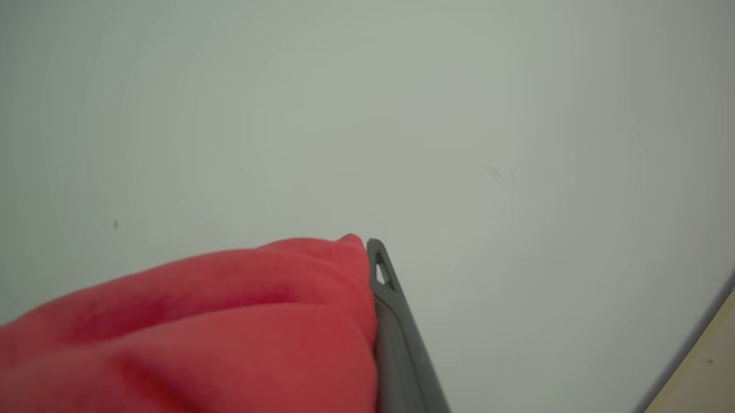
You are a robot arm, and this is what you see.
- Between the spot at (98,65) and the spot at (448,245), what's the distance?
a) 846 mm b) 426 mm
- b
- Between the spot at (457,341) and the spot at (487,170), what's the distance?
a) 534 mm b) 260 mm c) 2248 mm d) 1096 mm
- b
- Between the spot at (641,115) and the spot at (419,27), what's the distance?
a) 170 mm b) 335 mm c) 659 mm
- b
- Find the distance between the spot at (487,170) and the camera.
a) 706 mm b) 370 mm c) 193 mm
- b
